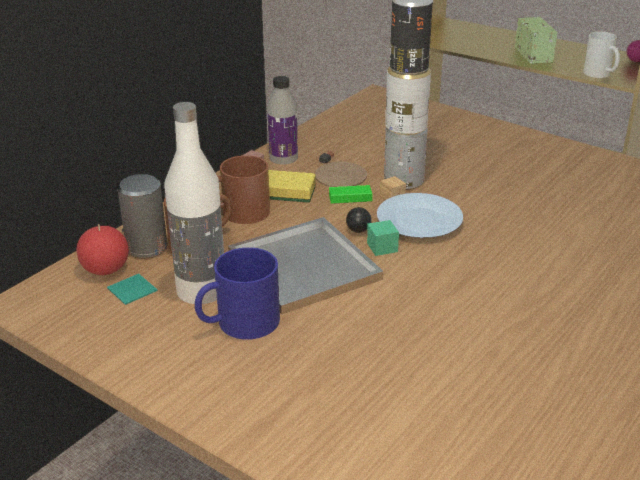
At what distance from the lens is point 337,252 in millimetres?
1434

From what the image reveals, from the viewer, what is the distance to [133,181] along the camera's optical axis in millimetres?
1390

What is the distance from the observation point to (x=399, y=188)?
1561 millimetres

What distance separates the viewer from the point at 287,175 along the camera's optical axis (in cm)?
160.2

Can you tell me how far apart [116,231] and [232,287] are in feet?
0.872

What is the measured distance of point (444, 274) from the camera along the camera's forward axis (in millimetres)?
1385

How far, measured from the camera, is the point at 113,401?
3.846ft

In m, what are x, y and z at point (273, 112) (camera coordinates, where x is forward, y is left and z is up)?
(1.643, 0.086, 0.235)

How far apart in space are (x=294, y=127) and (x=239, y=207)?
24.7 cm

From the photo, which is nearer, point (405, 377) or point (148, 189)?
point (405, 377)

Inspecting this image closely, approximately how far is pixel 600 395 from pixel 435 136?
770 millimetres

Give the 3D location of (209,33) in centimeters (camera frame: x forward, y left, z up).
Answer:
(201.9, 25.0, 46.7)

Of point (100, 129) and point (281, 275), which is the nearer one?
point (281, 275)

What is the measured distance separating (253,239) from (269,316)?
0.740 ft

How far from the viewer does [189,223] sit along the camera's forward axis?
124.8 centimetres

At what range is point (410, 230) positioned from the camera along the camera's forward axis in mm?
1487

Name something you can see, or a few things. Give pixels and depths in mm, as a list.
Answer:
- mug (246,190): 1479 mm
- block (392,188): 1551 mm

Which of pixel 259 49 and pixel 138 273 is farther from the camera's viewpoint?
pixel 259 49
